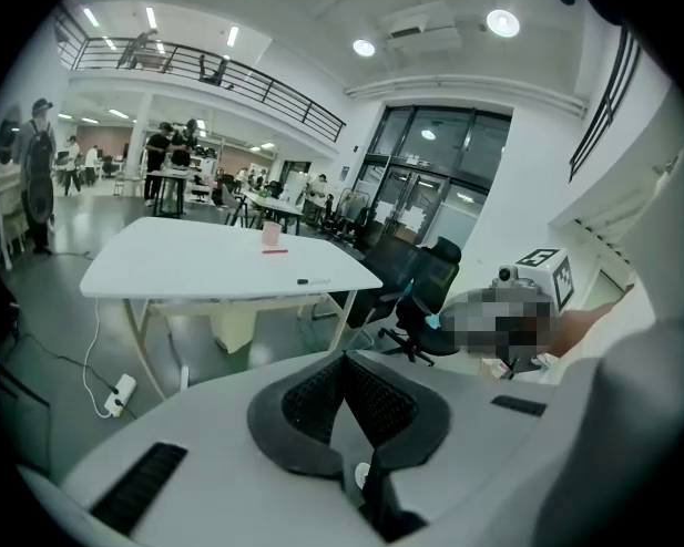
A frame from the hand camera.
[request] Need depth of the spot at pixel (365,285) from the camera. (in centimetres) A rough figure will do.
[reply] approx. 80 cm
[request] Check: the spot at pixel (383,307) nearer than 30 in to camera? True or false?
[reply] false
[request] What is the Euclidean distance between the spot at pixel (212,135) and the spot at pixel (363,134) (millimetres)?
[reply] approx. 4521 mm
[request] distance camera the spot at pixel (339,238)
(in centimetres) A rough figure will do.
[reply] approx. 476 cm
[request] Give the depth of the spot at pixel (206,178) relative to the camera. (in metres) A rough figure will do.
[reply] approx. 3.35 m
